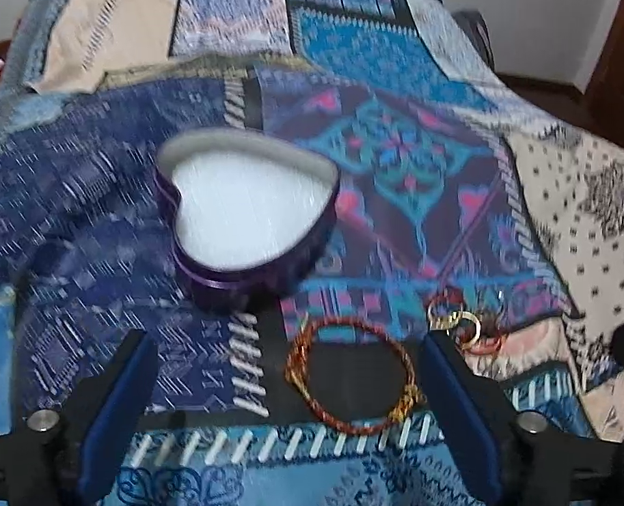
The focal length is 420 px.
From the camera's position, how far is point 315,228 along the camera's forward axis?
0.20 m

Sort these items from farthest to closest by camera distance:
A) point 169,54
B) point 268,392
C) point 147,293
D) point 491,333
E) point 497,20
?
point 497,20 > point 169,54 > point 491,333 > point 147,293 > point 268,392

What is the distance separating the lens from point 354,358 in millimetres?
192

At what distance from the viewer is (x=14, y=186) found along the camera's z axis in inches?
8.38

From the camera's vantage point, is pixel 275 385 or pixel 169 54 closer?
pixel 275 385

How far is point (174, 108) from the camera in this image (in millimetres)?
261

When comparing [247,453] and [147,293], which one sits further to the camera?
[147,293]

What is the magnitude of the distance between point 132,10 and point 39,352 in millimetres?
524

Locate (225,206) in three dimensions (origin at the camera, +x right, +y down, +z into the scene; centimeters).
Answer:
(-4.4, -2.4, 21.1)

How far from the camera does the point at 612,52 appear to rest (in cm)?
152.1

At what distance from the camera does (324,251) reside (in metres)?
0.23

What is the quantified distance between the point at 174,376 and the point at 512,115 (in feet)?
1.51

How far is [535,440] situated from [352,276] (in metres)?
0.16

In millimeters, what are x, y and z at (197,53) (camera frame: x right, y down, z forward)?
(-144, -254, 479)

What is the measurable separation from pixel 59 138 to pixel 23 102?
130mm

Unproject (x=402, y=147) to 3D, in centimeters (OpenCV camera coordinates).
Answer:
(6.3, -7.2, 27.9)

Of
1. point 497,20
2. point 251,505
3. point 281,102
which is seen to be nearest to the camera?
point 251,505

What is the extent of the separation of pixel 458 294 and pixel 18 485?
229 mm

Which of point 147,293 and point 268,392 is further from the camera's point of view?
point 147,293

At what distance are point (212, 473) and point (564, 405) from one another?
0.567 feet

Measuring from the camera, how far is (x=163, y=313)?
189mm

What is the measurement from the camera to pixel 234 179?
0.22m

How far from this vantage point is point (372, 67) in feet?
1.74
